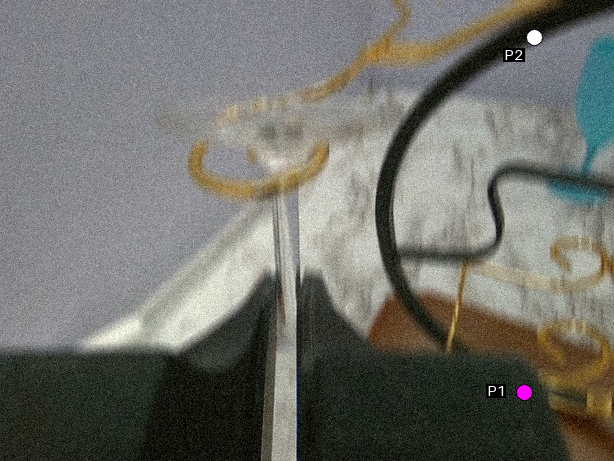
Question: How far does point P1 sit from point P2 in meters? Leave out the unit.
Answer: 0.164

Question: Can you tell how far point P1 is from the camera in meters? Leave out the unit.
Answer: 0.031

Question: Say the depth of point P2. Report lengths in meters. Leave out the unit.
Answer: 0.147

